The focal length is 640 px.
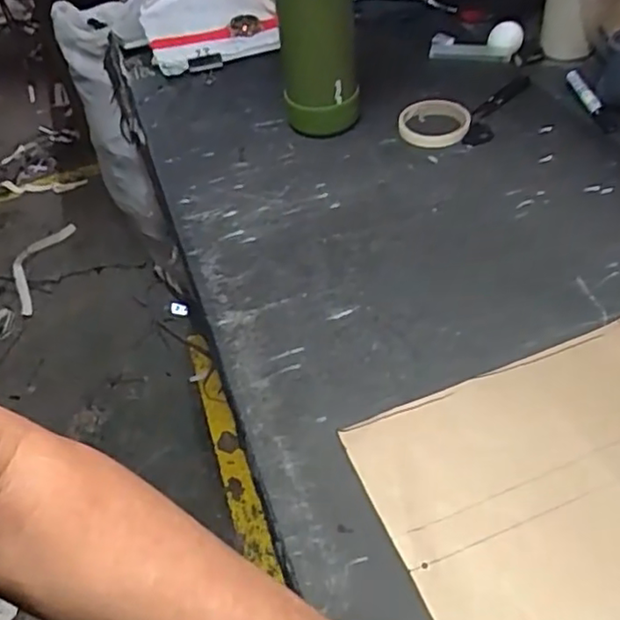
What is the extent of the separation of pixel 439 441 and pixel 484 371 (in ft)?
0.270

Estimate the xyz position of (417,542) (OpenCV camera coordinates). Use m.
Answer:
(0.076, 0.164, 0.454)

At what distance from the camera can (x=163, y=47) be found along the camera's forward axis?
103.0 cm

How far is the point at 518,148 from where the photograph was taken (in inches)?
30.46

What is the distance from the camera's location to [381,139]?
80.7 centimetres

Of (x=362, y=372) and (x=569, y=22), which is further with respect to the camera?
(x=569, y=22)

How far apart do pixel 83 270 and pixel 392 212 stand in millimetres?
1563

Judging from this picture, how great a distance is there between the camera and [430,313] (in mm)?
602

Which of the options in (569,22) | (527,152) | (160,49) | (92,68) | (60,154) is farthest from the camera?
(60,154)

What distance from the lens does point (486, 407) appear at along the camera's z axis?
0.526 metres

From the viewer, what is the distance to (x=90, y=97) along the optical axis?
1.310m

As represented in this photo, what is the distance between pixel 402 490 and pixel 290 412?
0.114 metres

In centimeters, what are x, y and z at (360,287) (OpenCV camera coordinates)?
(4.9, -2.2, 62.7)

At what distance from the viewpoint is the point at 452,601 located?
0.424m

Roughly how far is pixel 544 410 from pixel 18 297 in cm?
185.0

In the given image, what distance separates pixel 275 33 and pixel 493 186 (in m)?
0.499

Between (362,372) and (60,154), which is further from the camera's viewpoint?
(60,154)

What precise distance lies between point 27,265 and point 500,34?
5.559ft

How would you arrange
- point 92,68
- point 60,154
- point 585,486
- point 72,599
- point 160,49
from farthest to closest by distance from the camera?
point 60,154, point 92,68, point 160,49, point 585,486, point 72,599

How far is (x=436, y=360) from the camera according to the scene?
1.843 feet

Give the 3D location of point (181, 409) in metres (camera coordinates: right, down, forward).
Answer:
(-0.336, 0.260, 1.679)

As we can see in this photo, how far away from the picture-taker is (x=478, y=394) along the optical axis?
537mm
